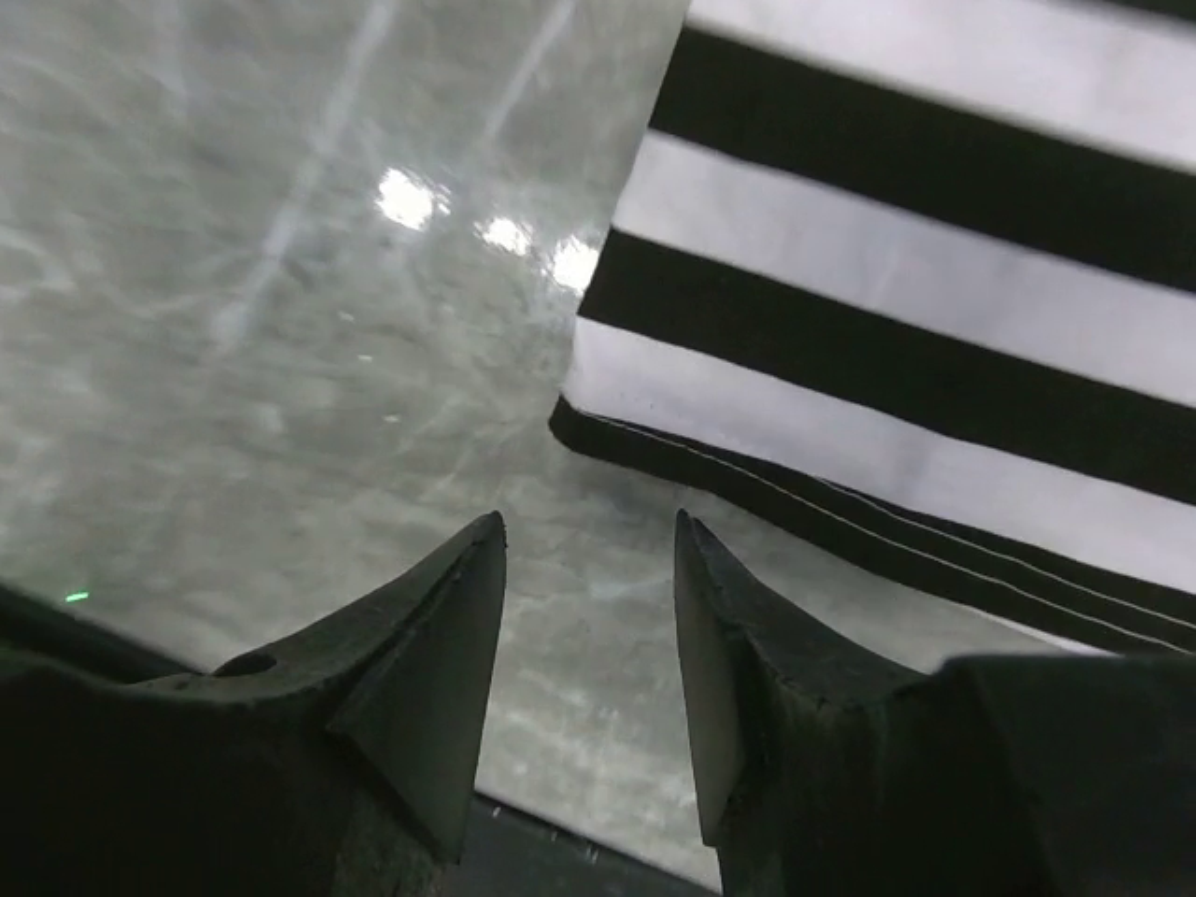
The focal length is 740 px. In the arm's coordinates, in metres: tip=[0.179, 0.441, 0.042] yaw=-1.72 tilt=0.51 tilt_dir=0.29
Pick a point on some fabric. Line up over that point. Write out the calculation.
Fabric: pixel (890, 303)
Spot straight below the gripper: (620, 474)
Gap right in the picture ≈ 0.055 m
Gap up in the picture ≈ 0.044 m
Picture right, in the arm's axes = (cos(yaw), sin(yaw)) = (cos(-1.72), sin(-1.72)) = (-0.149, -0.989)
Picture up, in the arm's axes = (-sin(yaw), cos(yaw)) = (0.989, -0.149)
Move = gap right · picture right + gap up · picture up = 0.055 · (-0.149, -0.989) + 0.044 · (0.989, -0.149) = (0.035, -0.061) m
Goal = tip + move = (0.179, 0.441) + (0.035, -0.061) = (0.214, 0.380) m
Length of the move = √(0.035² + (-0.061)²) = 0.070 m
Lined up before moving (within 0.02 m)? 0.070 ≥ 0.02, so no
